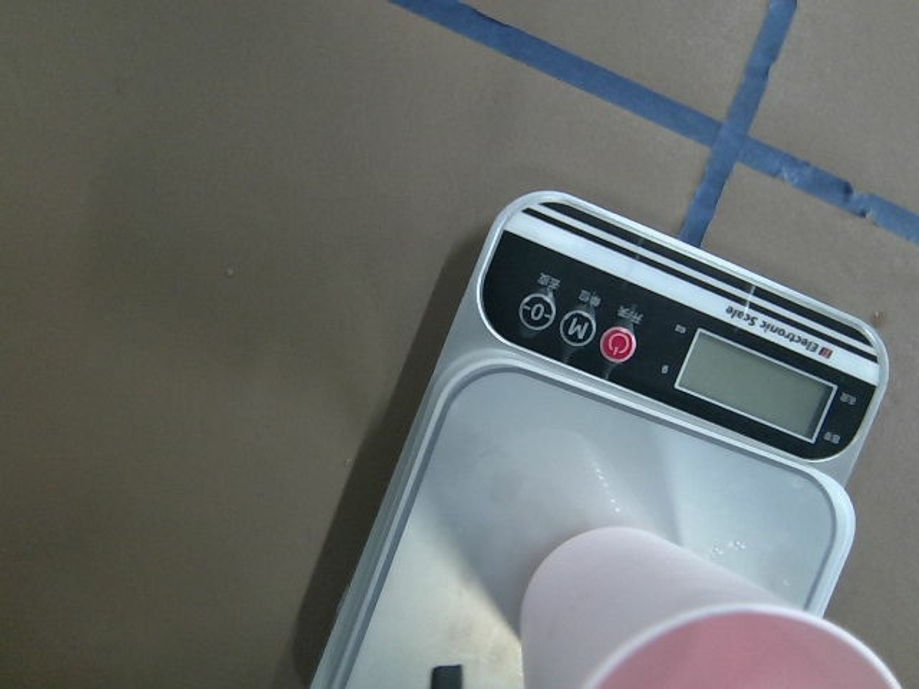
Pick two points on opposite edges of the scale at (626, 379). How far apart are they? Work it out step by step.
Physical size ≈ 15.1 cm
Edges: (413, 430), (829, 596)
Size in pixels = √((829 - 413)² + (596 - 430)²) = 448 px
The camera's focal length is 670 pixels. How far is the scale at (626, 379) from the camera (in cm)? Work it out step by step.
Depth = focal length × physical size / size in pixels = 670 × 15.1 / 448 = 22.6 cm
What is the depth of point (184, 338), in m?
0.226
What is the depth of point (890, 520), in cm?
25.6
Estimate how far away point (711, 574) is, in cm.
18.7
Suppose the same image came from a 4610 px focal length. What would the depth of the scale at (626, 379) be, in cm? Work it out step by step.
Depth = focal length × physical size / size in pixels = 4610 × 15.1 / 448 = 155.4 cm
